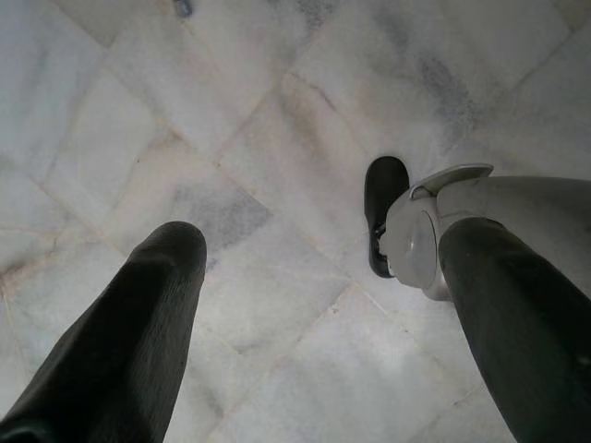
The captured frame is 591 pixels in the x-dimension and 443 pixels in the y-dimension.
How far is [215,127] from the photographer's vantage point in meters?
0.620

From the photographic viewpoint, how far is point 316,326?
2.091ft

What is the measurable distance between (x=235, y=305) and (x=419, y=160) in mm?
391

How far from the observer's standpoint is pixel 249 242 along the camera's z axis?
2.087 ft

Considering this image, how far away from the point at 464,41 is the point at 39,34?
702 millimetres

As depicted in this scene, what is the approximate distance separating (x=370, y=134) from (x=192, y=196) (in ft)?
1.027

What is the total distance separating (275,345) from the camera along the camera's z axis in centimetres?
65.3

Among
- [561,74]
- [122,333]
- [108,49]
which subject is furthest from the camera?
[108,49]

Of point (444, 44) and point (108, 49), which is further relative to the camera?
point (108, 49)

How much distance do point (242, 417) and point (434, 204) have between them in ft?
1.912

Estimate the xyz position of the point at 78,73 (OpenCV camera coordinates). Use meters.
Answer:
(-0.380, -0.255, 0.642)

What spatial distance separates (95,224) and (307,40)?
1.600 feet

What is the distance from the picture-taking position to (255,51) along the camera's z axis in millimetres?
595

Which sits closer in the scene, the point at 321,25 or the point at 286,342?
the point at 321,25

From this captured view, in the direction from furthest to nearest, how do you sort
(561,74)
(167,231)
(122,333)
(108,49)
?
(108,49) → (561,74) → (167,231) → (122,333)

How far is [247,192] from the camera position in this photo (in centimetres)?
62.6

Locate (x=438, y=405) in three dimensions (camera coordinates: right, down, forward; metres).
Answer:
(0.235, 0.311, 0.625)

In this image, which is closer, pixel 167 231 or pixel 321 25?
pixel 167 231

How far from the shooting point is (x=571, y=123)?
21.42 inches

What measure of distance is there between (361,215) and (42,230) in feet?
1.919

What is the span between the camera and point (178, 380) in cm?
8.2

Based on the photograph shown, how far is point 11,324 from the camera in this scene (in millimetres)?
733

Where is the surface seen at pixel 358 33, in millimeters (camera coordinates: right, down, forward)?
(92, -286, 569)
